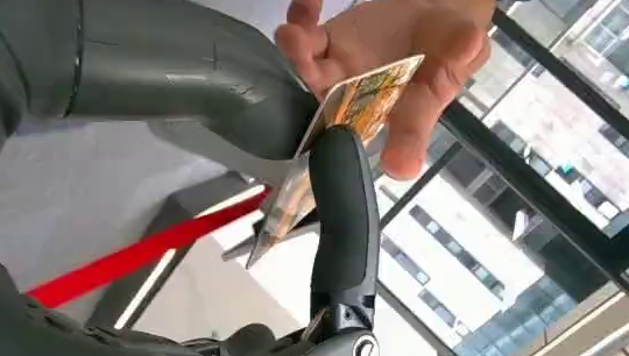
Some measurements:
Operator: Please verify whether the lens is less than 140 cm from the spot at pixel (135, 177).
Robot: No.
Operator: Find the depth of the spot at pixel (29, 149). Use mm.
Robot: Approx. 1884 mm.
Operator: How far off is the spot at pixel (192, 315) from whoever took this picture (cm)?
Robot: Approx. 291.4 cm.
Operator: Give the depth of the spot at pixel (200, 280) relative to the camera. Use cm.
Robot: Approx. 290.6 cm.
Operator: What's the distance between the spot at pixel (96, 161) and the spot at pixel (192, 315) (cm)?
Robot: Approx. 112.3 cm.
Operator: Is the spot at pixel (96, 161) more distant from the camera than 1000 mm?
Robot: Yes.
